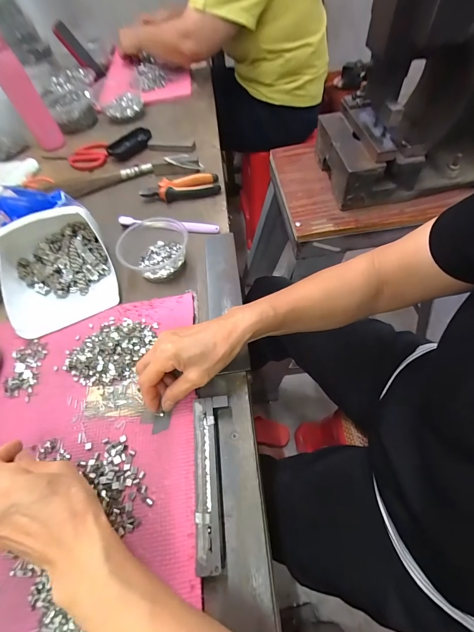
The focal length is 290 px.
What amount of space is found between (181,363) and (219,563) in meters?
0.174

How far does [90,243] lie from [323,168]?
0.491 metres

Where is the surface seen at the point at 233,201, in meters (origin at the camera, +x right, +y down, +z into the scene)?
(-0.019, -0.647, 1.640)

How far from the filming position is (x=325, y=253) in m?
0.580

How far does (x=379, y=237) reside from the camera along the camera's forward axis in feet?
1.815

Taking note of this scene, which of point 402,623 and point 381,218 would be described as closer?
point 402,623

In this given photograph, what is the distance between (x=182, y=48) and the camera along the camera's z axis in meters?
0.811

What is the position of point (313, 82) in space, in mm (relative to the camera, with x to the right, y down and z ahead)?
(253, -770, 960)

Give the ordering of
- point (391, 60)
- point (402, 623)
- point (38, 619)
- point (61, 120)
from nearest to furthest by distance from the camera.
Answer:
point (38, 619), point (402, 623), point (391, 60), point (61, 120)

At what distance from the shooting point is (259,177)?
125.0 centimetres

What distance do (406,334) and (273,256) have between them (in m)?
0.567

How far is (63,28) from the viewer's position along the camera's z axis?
32.40 inches

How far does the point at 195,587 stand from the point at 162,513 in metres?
0.065

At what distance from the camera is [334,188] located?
0.559 meters

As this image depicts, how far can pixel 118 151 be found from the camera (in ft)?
2.247

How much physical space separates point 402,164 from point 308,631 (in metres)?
1.057

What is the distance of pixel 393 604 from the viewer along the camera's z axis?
1.246 ft

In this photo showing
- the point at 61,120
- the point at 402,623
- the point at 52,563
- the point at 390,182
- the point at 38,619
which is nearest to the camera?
the point at 52,563

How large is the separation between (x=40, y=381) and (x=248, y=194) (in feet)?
3.992

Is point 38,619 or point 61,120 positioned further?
point 61,120

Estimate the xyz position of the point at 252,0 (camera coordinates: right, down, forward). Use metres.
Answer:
(0.044, -0.889, 0.820)

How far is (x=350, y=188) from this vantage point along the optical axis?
518 mm
